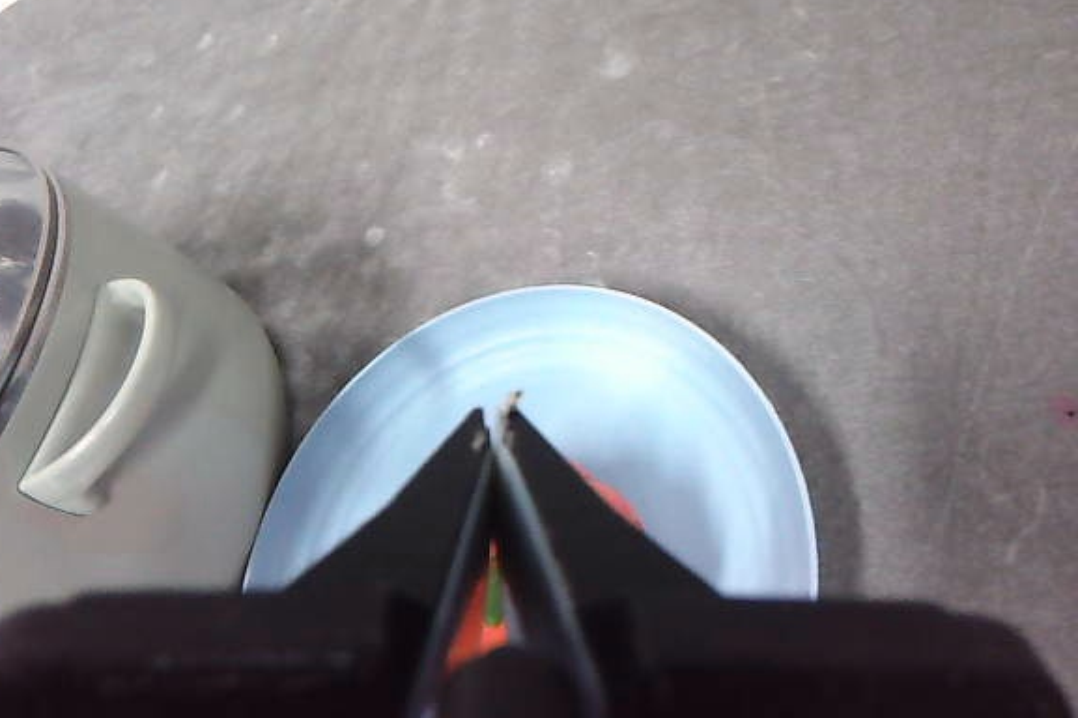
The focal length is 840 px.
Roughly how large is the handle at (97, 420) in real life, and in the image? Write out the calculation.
True size: about 6.9 cm
Edges: (61, 509), (152, 289)
Size in pixels = sqrt((152 - 61)^2 + (509 - 289)^2) = 238 px
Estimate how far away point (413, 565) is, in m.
0.083
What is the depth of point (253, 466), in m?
0.317
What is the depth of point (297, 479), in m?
0.327
